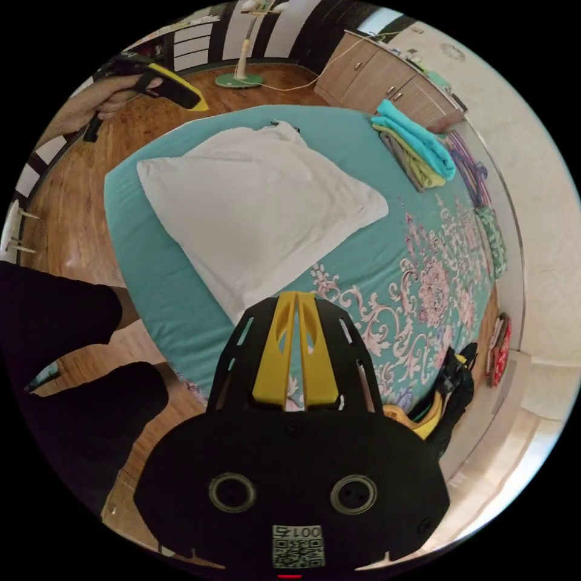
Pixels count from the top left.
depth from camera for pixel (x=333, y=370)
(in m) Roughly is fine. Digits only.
0.07
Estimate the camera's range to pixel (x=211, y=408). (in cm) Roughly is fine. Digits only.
5
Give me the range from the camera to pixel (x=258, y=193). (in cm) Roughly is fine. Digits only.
23
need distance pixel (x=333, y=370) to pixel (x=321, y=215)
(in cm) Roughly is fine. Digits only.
26
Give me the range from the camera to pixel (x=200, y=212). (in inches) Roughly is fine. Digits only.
8
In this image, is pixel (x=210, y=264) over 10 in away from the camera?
No
